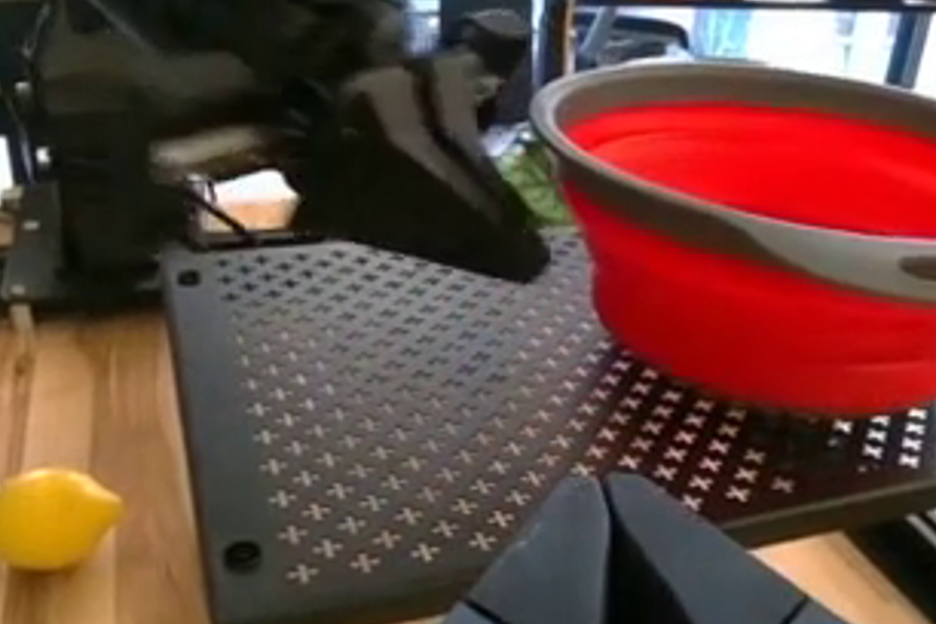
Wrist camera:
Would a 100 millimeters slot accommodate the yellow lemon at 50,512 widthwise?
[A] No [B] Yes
B
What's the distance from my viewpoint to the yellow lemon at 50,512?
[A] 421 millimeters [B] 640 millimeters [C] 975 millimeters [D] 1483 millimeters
A
